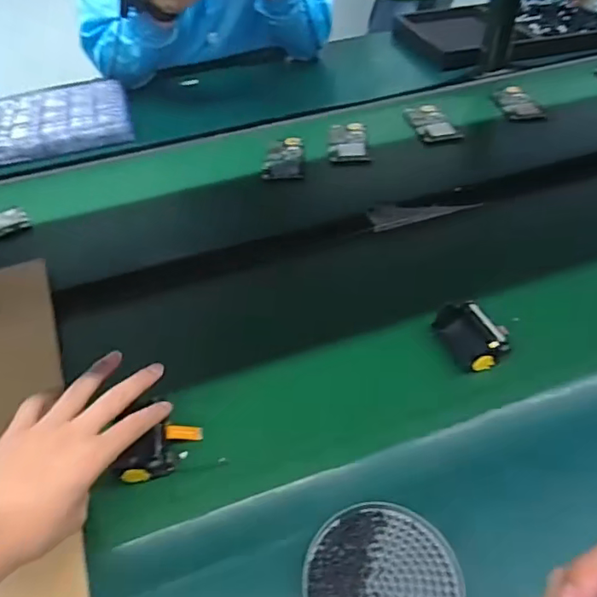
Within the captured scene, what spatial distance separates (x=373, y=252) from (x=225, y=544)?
439 millimetres

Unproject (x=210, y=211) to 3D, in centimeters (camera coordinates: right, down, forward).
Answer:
(-14.3, -14.2, 84.8)

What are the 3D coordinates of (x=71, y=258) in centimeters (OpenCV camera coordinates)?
(-33.4, -5.9, 77.1)

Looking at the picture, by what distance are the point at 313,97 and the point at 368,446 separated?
87.5cm

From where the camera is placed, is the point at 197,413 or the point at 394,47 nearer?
the point at 197,413

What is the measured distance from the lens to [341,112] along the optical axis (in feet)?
3.19

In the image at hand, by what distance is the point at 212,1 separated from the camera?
103.2cm

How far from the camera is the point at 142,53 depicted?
0.95 meters

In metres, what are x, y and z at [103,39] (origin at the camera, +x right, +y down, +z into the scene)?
(-0.365, -0.485, 0.971)

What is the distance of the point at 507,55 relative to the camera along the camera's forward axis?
102.6 cm

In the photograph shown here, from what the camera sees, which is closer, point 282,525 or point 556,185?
point 282,525

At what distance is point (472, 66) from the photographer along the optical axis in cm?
104.2

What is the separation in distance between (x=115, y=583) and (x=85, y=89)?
0.89 m

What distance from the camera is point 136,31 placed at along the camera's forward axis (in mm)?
914

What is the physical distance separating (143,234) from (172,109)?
0.38 m

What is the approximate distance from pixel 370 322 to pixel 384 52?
81.4cm

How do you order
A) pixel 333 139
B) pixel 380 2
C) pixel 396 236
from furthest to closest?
pixel 380 2, pixel 333 139, pixel 396 236

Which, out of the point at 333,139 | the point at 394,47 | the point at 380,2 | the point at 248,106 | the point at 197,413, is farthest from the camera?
the point at 380,2

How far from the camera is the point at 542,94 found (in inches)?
39.31

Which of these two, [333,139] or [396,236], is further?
[333,139]

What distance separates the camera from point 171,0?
33.78 inches

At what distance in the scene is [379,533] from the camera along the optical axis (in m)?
0.42

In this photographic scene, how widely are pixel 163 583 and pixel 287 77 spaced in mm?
1079
